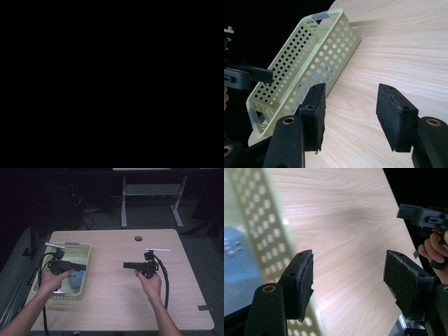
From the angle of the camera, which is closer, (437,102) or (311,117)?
(311,117)

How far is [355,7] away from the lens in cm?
45.2

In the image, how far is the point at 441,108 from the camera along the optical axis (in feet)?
0.583

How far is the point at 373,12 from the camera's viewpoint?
37.5 cm

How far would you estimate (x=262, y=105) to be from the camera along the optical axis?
1.392 ft

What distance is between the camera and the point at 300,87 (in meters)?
0.295

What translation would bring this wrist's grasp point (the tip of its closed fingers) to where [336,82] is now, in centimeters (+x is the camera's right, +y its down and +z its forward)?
(-0.8, -1.0, 22.2)

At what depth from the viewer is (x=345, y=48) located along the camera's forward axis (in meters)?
0.325

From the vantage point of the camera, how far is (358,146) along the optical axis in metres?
0.225

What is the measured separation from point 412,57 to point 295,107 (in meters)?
0.220

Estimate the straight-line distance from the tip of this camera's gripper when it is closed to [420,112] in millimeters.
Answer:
129

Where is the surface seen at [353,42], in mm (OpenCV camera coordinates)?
(38, -90, 335)

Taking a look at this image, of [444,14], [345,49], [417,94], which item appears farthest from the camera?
[345,49]

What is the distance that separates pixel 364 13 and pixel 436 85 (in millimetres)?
286

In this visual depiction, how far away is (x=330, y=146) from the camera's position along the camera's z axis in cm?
25.9

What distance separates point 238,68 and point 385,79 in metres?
0.258

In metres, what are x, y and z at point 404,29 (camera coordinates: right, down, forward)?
(0.126, -0.100, 0.279)

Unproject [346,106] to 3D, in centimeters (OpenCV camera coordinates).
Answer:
(1.9, 4.2, 28.1)

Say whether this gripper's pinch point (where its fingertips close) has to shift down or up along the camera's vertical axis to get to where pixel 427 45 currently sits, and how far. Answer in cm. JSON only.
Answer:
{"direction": "up", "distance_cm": 6.6}

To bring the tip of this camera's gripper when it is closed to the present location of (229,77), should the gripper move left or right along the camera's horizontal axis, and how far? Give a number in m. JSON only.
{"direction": "left", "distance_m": 0.157}

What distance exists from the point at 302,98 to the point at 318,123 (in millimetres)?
224

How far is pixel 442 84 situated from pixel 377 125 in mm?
101

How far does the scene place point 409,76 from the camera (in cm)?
22.5

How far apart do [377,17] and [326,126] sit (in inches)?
10.54

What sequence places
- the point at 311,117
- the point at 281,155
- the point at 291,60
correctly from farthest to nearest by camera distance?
1. the point at 291,60
2. the point at 311,117
3. the point at 281,155

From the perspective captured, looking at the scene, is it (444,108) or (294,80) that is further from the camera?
(294,80)

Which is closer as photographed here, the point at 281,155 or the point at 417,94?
the point at 281,155
